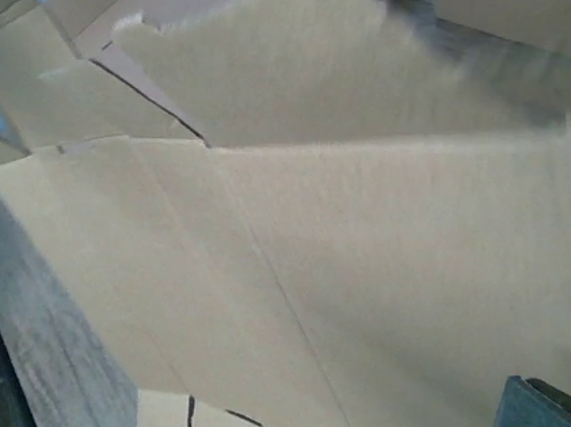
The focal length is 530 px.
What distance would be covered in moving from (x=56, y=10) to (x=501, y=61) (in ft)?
1.81

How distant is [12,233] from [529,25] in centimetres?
49.7

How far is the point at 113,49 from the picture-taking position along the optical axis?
637 millimetres

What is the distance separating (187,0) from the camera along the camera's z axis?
630mm

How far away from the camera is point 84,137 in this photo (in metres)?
0.20

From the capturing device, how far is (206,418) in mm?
305

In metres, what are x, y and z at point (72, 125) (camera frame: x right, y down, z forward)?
(-0.082, -0.034, 0.199)

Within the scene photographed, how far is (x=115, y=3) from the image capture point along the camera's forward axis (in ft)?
2.29

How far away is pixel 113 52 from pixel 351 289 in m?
0.57

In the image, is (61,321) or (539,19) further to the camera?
(61,321)

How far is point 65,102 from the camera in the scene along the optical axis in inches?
7.56

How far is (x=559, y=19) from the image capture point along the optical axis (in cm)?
37.0

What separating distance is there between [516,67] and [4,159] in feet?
1.16

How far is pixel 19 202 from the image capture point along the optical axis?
25.8 cm

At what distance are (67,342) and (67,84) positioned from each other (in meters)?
0.29

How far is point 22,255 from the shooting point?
497mm

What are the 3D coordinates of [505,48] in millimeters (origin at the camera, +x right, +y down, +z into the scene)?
(167, -126, 415)

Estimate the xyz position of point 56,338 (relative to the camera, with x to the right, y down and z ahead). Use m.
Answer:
(-0.190, 0.103, 0.423)
